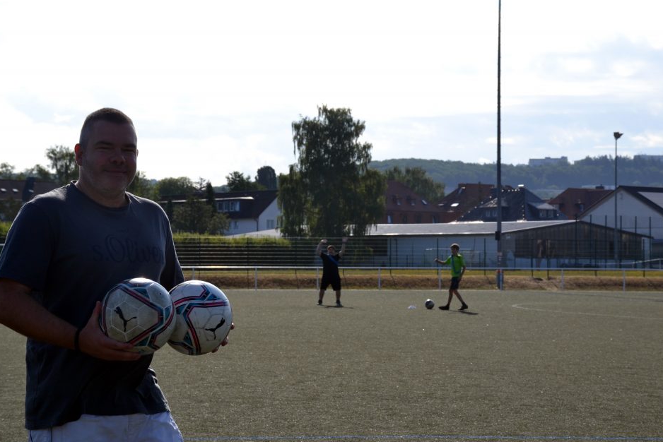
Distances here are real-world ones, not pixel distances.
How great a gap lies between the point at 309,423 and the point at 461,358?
5.20 m

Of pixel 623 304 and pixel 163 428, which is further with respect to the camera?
pixel 623 304

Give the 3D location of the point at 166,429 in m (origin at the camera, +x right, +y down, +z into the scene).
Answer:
(-0.70, 0.89, 3.77)

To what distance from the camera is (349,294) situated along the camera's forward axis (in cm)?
3333

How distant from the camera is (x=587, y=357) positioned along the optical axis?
1311cm

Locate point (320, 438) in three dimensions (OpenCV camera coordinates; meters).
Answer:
(-0.09, 1.84, 7.51)

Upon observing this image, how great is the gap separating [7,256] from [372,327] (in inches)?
585

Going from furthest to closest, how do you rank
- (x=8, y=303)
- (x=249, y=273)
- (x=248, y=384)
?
(x=249, y=273) > (x=248, y=384) > (x=8, y=303)

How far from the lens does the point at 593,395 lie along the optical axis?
9.73 metres

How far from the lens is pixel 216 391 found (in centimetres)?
990

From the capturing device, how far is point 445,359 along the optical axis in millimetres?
12674

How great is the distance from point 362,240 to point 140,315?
4997 cm

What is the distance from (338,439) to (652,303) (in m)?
23.3

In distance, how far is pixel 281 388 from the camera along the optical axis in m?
10.1

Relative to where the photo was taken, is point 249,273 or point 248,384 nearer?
point 248,384

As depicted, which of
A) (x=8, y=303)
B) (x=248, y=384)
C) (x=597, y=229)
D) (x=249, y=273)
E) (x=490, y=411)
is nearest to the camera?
(x=8, y=303)

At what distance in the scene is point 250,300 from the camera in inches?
1126

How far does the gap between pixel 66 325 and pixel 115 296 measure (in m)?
0.22

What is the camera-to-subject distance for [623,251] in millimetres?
56446

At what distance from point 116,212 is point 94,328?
607 millimetres

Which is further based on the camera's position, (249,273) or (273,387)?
(249,273)

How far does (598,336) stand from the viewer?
54.1ft

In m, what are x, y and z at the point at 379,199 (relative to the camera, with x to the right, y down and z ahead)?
(3.61, -1.63, 67.05)
